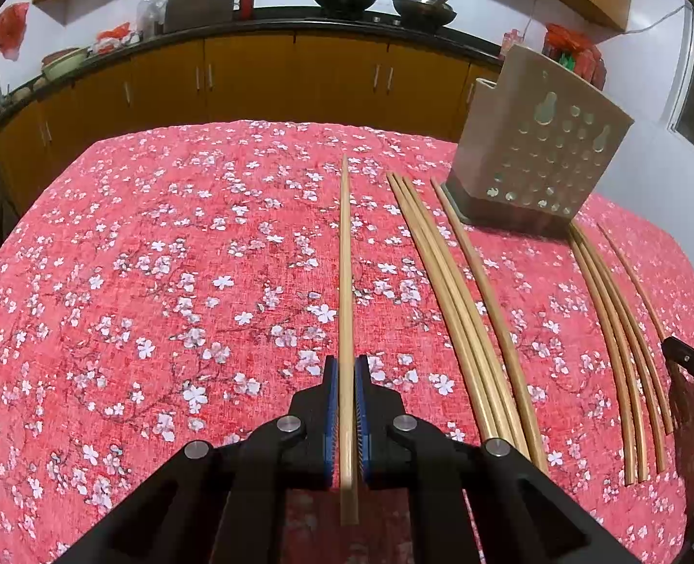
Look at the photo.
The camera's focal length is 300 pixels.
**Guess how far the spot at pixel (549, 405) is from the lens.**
12.4 centimeters

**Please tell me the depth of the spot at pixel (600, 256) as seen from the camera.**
22.8 centimeters

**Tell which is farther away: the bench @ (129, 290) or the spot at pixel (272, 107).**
The spot at pixel (272, 107)

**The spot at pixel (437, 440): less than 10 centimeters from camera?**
Yes

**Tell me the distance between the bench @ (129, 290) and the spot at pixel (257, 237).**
8.6 centimeters

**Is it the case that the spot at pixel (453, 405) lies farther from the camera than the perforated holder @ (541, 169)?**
No

